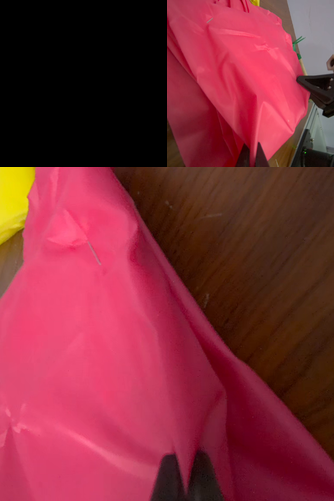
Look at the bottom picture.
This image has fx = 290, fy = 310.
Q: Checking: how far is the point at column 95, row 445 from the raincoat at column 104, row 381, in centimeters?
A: 2.7 cm
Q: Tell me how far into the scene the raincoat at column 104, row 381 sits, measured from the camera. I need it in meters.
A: 0.123 m
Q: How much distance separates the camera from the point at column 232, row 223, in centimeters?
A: 11.1 cm
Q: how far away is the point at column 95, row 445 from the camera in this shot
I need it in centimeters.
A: 12.9 cm
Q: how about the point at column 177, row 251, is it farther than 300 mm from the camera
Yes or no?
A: No
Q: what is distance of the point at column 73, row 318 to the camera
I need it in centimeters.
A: 13.5 cm
